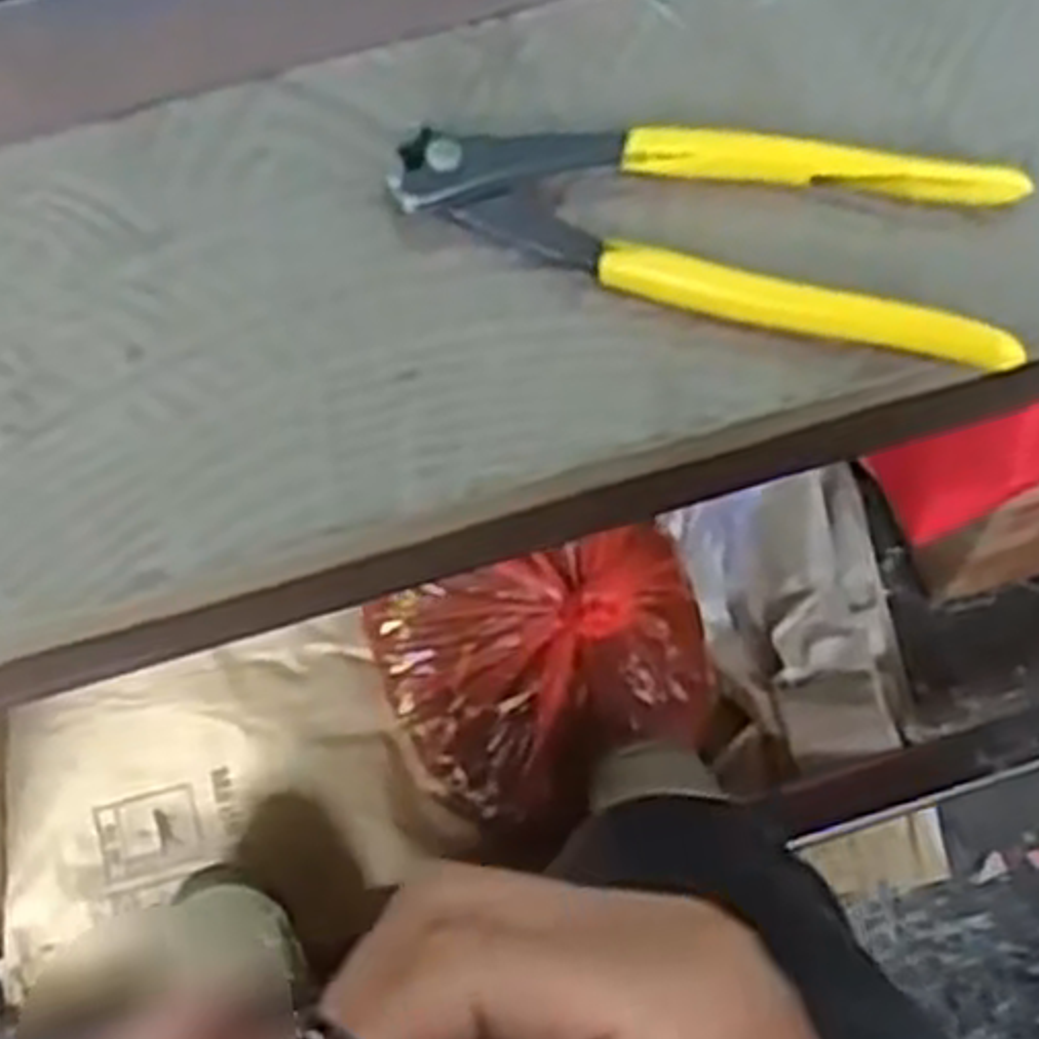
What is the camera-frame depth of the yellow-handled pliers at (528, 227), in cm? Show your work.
Edges: (400, 147), (1023, 363)
Physical size across the view ≈ 17.4 cm
Size in pixels = √((1023 − 400)² + (363 − 147)²) = 659 px
Focal length ≈ 1470 px
Depth = focal length × physical size ÷ size in pixels = 1470 × 17.4 ÷ 659 = 38.8 cm
